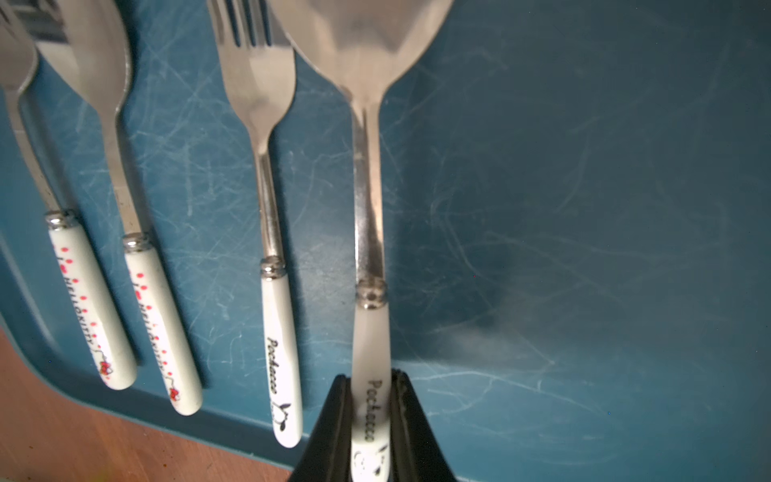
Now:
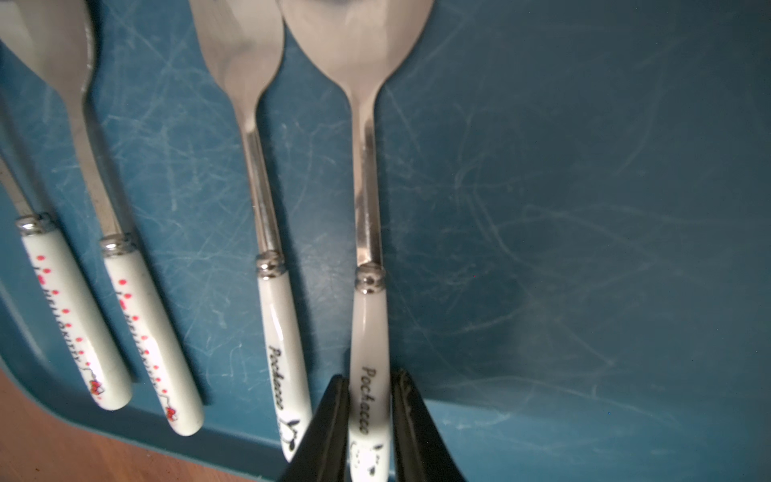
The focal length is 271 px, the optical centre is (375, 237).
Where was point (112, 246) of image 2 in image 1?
[133, 243]
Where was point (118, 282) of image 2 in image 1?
[136, 275]
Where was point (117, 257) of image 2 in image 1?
[136, 253]
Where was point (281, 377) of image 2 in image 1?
[276, 365]
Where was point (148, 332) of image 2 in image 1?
[160, 320]
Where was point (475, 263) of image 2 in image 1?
[445, 275]
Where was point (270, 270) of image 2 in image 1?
[272, 272]
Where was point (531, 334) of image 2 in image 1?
[489, 336]
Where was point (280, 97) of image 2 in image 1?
[289, 129]
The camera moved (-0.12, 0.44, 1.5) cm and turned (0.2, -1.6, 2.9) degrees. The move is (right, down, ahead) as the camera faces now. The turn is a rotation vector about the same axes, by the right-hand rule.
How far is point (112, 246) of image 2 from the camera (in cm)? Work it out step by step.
Match in image 1: (133, 243)
Lens distortion: small
Without the rotation = (133, 243) rotated by (-0.2, 1.6, -2.9) degrees = (147, 256)
Parallax in x = 147 - 112 = 35 px
Pixels from centre = 147 - 375 = -228 px
Depth = (focal length × move right - pixels from centre × move ahead) / parallax = (271 × (-0.12) - (-228) × 1.5) / 35 = (-32.52 - (-342)) / 35 = 309.48 / 35 = 8.8 cm
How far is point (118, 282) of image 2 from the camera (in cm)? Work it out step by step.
Match in image 1: (136, 275)
Lens distortion: small
Without the rotation = (136, 275) rotated by (-0.2, 1.6, -2.9) degrees = (151, 287)
Parallax in x = 151 - 118 = 33 px
Pixels from centre = 151 - 375 = -224 px
Depth = (focal length × move right - pixels from centre × move ahead) / parallax = (271 × (-0.12) - (-224) × 1.5) / 33 = (-32.52 - (-336)) / 33 = 303.48 / 33 = 9.2 cm
